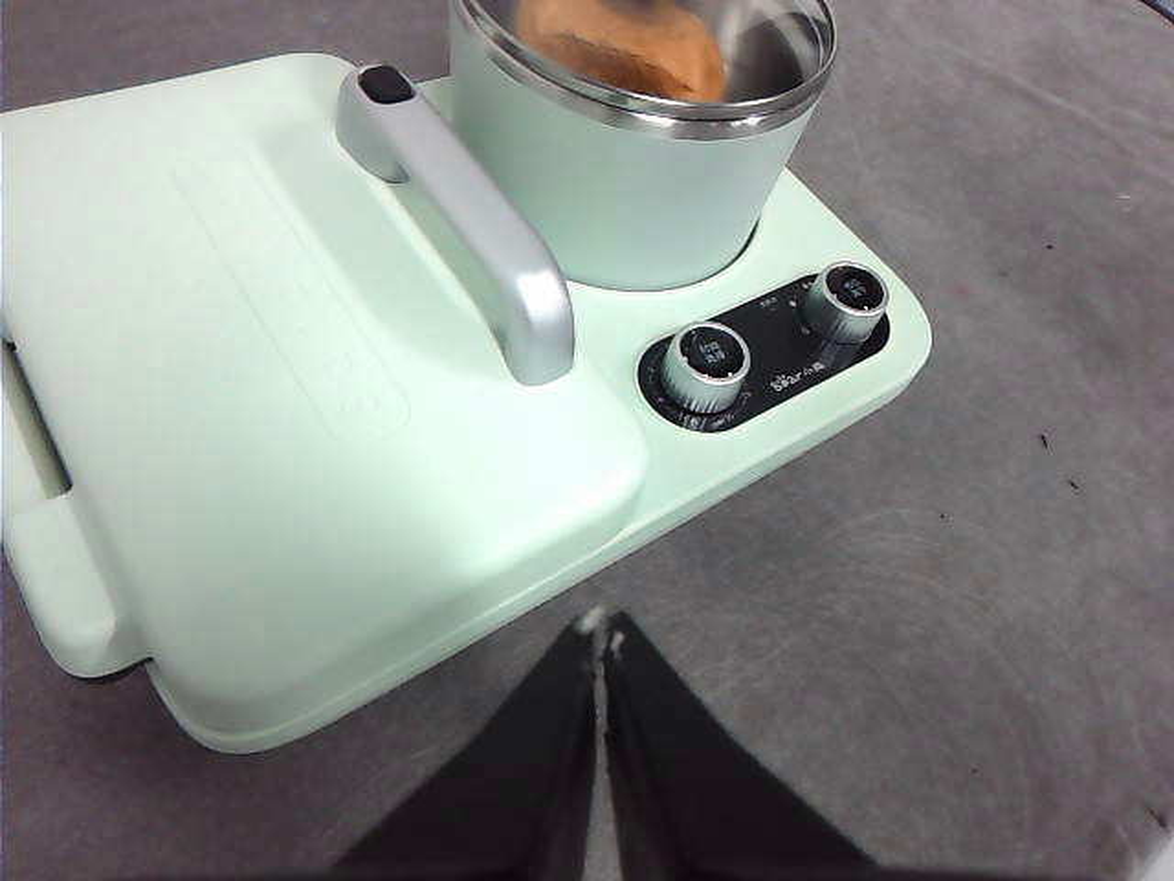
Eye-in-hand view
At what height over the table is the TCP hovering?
The tips are 206 mm up.
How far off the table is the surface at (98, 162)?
Its height is 88 mm.
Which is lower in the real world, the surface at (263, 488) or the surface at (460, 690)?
It's the surface at (460, 690).
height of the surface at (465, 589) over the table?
It's 84 mm up.
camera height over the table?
It's 323 mm up.
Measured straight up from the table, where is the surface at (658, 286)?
It's 57 mm up.
